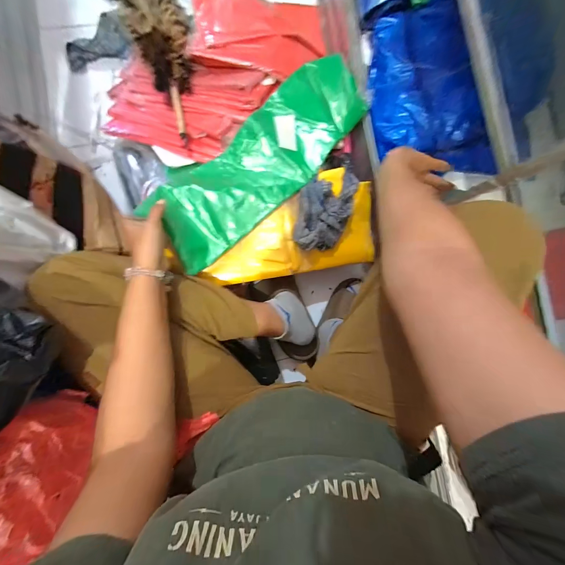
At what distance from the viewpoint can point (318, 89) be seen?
1.904 ft

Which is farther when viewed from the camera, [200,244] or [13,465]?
[200,244]

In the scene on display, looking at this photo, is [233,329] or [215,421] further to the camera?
[233,329]

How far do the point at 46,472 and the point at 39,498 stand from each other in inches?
0.81

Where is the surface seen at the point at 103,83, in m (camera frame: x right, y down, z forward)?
(-0.431, -0.479, 0.634)

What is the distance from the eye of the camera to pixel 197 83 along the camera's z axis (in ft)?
1.760

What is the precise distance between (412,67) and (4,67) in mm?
803

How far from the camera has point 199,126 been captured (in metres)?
0.526

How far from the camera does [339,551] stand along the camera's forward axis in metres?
0.153

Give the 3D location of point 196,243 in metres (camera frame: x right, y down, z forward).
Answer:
(-0.154, -0.070, 0.471)

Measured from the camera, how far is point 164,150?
0.529 metres

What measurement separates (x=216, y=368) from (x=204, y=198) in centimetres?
30.0

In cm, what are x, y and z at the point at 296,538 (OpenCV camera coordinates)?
(0.9, 16.0, 16.4)

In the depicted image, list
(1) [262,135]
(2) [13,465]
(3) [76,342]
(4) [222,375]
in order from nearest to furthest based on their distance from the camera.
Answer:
(2) [13,465] < (3) [76,342] < (4) [222,375] < (1) [262,135]

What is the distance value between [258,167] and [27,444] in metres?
0.503

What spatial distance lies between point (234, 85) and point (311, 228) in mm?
335

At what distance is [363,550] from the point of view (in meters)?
0.154

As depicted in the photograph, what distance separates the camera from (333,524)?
168mm

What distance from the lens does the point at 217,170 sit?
0.508m

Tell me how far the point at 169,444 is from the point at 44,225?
344 mm

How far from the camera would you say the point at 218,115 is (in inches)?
20.92

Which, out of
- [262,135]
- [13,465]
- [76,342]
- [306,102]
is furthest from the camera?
[306,102]

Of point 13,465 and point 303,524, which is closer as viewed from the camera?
point 303,524
